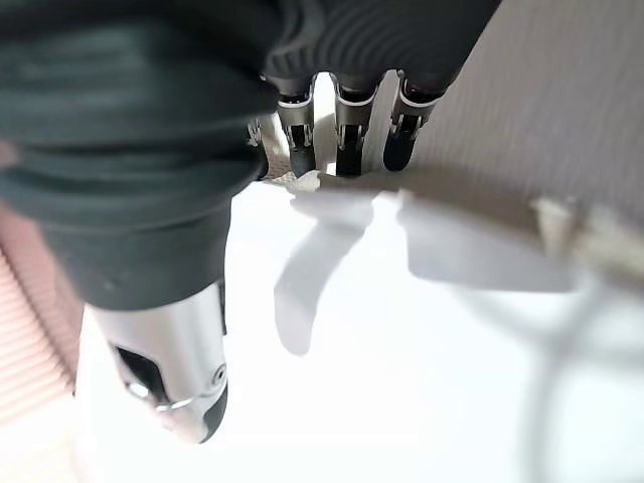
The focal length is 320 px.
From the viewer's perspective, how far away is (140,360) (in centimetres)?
7.4

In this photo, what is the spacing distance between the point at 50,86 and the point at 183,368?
2.43 inches

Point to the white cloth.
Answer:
(332, 332)

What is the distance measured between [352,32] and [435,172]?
0.12m

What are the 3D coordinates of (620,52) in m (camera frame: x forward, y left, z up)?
(0.140, -0.143, 0.093)

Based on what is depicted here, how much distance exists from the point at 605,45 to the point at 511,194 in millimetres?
75

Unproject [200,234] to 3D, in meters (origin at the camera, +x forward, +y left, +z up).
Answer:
(0.064, 0.021, 0.004)

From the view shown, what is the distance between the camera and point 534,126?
15.7 centimetres

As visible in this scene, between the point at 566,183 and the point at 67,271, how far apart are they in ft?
0.65

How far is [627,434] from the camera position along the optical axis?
11.6 cm

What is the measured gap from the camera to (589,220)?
15.1cm

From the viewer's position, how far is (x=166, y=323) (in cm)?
7.0

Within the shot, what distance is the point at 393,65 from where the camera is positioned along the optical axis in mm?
79

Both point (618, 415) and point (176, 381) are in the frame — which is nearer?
point (176, 381)

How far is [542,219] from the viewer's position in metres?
0.15

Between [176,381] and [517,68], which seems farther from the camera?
[517,68]

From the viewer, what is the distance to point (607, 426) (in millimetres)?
119
